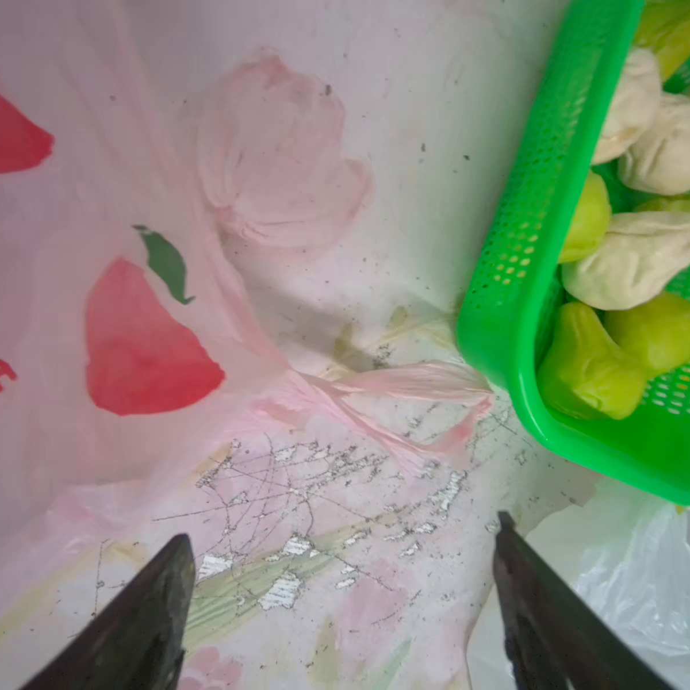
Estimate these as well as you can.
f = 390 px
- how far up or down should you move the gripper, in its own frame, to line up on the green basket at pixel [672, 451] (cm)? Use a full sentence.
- In gripper coordinates, the vertical correction needed to align with the green basket at pixel [672, 451] is 13.3 cm down.
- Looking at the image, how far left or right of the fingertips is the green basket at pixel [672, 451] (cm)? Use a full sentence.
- Laterally, the green basket lies away from the gripper tips by 26.6 cm to the right.
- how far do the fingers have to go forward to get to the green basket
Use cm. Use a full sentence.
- Along the tool axis, the green basket sits beyond the tool tip by 17.8 cm.
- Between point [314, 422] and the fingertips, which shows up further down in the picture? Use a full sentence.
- The fingertips are further down in the picture.
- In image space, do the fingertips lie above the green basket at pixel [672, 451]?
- No.
